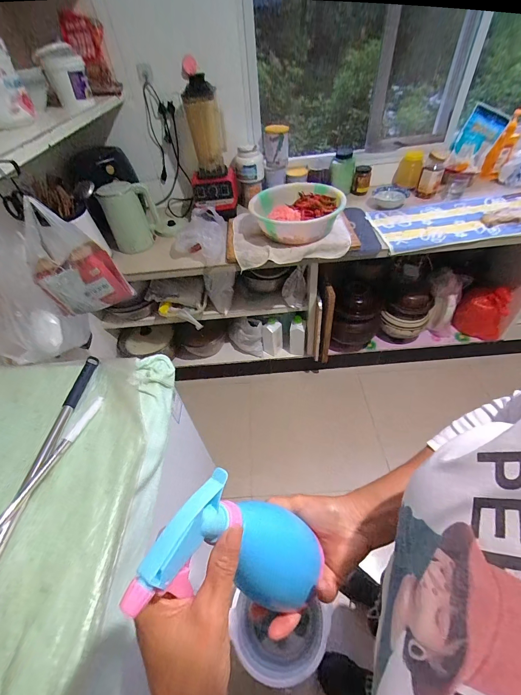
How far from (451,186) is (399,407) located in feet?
3.409

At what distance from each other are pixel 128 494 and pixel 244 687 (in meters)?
0.838

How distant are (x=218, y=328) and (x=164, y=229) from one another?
507 mm

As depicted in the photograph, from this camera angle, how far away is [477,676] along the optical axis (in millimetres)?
146

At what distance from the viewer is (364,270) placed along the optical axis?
1.648 m

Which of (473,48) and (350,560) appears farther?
(473,48)

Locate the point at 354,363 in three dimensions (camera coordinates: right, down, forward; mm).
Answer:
(524, 89, 1686)

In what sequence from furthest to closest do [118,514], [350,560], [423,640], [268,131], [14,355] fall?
[268,131]
[14,355]
[118,514]
[350,560]
[423,640]

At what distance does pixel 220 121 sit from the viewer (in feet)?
3.528

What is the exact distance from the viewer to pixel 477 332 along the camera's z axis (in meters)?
1.565

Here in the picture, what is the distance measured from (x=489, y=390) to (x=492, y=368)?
5.95 inches

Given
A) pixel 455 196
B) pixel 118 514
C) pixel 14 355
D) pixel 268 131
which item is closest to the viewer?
pixel 118 514

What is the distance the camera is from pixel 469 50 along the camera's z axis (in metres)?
1.419

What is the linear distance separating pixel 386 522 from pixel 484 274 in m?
1.616

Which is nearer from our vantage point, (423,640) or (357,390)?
(423,640)

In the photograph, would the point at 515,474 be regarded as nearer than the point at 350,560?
Yes

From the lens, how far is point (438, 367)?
1.656 m

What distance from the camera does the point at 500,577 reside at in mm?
163

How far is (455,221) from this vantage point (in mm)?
1179

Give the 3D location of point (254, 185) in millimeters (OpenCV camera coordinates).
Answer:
(-25, -702, 1306)

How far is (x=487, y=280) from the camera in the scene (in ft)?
4.869

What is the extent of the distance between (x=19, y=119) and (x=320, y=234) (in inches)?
35.45

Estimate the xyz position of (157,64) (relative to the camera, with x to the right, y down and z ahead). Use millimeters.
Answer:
(-348, -953, 1015)
